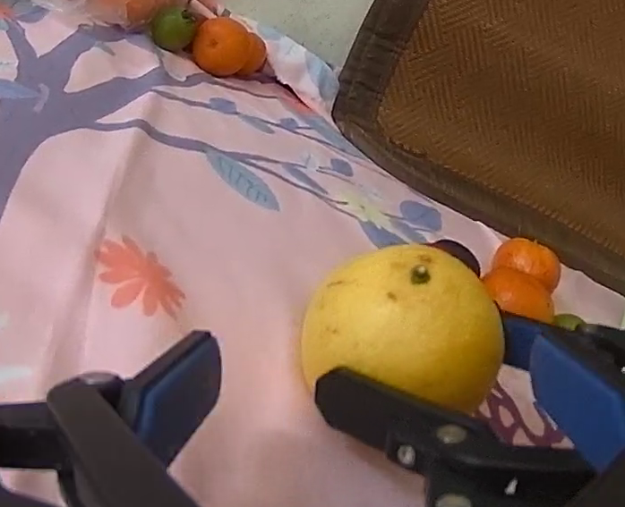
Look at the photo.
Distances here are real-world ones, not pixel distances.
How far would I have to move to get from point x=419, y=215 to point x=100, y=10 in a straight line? 23 cm
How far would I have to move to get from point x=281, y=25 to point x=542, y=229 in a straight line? 25 cm
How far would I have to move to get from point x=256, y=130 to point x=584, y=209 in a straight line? 32 cm
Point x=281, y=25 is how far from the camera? 49 cm
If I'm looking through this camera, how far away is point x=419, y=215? 40 cm
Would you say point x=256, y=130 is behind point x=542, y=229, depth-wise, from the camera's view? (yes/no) no
